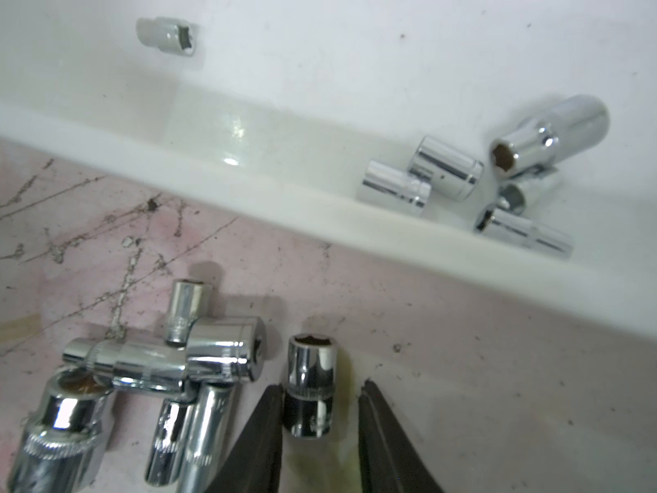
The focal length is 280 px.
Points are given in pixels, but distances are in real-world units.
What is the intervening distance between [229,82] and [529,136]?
10.9 cm

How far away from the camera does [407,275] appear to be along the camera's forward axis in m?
0.104

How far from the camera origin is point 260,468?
63 mm

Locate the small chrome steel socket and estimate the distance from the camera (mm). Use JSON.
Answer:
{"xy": [310, 367], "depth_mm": 90}

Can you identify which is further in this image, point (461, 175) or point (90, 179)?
point (90, 179)

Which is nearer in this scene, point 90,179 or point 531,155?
point 531,155

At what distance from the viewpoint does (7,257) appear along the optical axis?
11.2 cm

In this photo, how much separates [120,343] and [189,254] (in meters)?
0.037

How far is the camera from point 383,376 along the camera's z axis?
102 millimetres

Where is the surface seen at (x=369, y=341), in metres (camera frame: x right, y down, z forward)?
(0.015, 0.032, 0.103)

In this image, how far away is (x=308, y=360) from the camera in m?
0.090

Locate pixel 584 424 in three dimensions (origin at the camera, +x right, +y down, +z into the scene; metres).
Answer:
(0.086, 0.056, 0.098)

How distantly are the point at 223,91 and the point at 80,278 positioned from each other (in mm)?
93

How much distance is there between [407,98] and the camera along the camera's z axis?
106 mm

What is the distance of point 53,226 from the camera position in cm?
11.2

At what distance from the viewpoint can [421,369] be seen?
10.1 centimetres

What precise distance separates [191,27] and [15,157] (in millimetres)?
95
